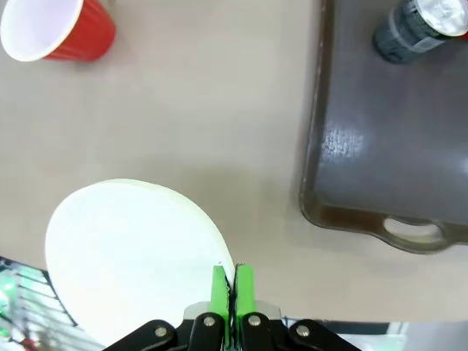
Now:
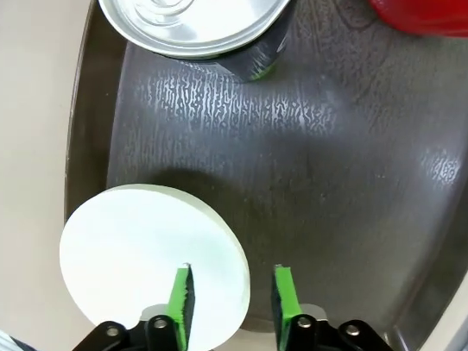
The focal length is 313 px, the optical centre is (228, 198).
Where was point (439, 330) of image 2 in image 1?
out of view
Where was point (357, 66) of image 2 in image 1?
[445, 56]
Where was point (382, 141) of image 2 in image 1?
[462, 95]
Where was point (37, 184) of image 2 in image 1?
[259, 134]
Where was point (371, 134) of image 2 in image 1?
[457, 92]
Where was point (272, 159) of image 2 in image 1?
[415, 107]
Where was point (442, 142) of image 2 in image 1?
out of view
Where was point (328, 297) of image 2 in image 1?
[451, 196]
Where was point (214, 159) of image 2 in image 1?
[387, 108]
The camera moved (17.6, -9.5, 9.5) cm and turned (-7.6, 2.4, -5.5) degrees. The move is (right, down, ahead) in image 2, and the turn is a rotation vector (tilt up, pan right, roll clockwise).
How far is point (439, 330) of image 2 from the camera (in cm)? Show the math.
Same point in image 1: out of view, so can't triangulate
Depth ≈ 23.3 cm
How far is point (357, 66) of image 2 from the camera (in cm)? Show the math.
Same point in image 1: (445, 56)
Lens distortion: too large to triangulate
Depth ≈ 16.7 cm
